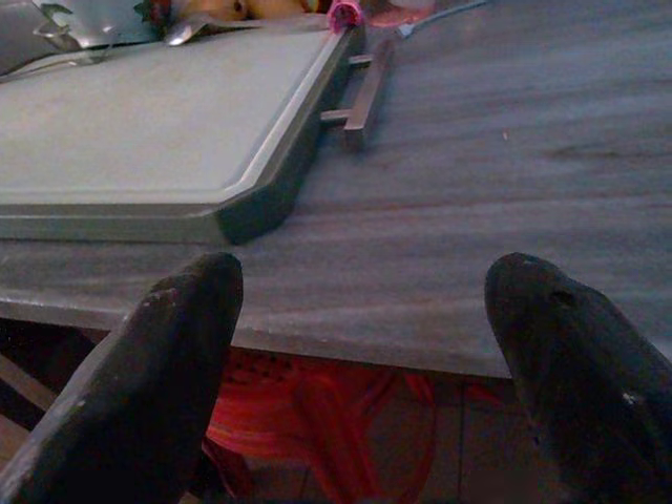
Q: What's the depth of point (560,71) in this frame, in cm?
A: about 24.5 cm
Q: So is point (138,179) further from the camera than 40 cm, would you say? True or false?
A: false
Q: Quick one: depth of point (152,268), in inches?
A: about 7.3 in
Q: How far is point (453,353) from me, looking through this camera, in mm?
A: about 133 mm
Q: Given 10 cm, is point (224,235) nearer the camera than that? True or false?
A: false
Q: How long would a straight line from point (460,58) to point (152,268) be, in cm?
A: about 23.7 cm
